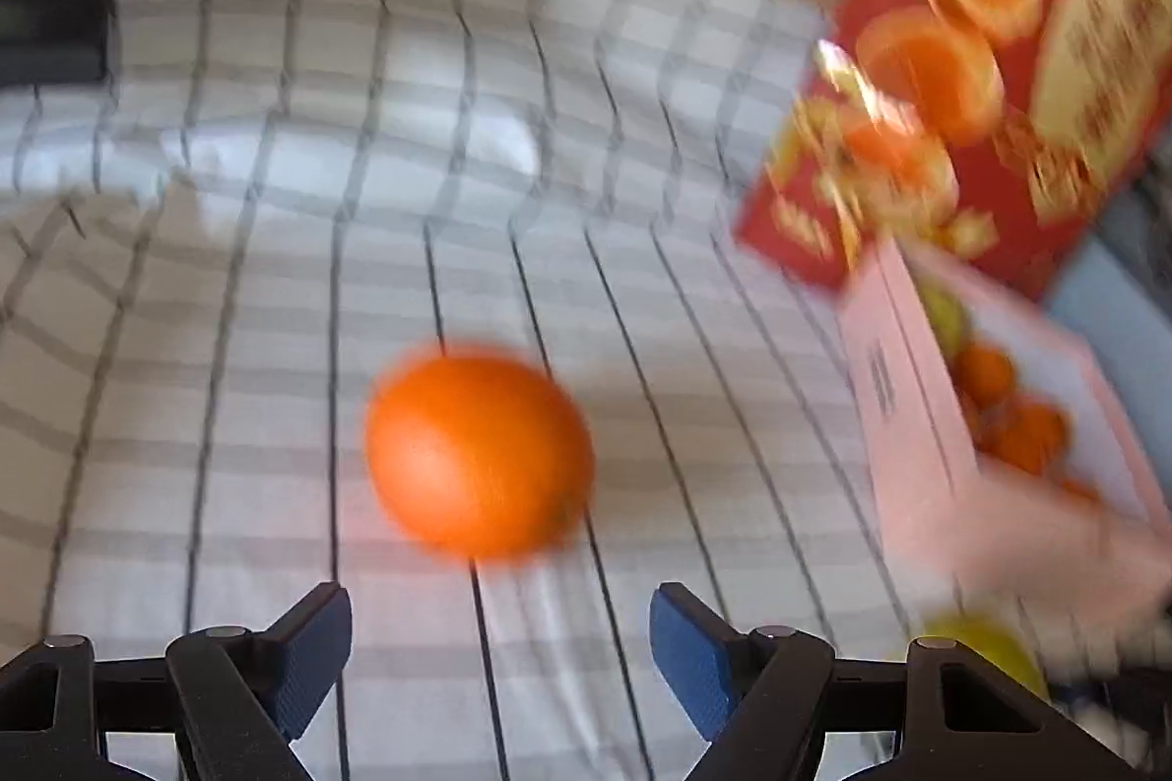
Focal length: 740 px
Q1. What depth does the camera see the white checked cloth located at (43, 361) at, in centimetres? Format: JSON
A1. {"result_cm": 24.0}

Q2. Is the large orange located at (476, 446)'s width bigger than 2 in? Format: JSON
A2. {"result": true}

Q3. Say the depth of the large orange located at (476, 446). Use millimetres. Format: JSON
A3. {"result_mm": 207}

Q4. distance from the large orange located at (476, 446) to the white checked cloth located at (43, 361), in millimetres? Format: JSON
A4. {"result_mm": 171}

